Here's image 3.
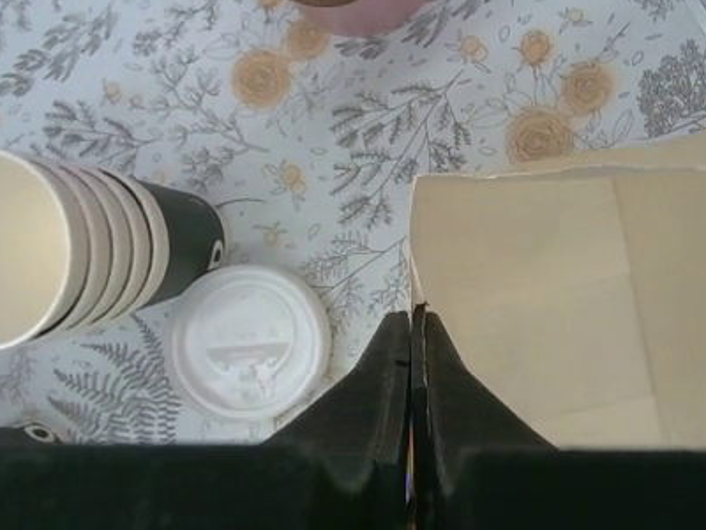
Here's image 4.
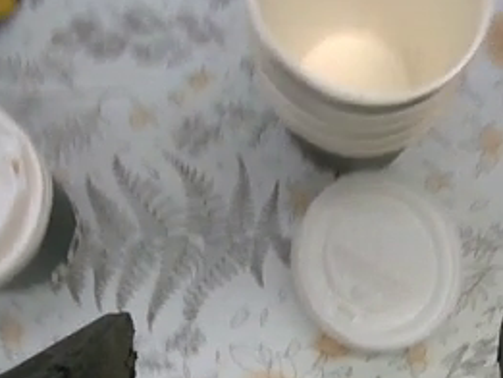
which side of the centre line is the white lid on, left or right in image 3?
left
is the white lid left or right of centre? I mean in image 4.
right
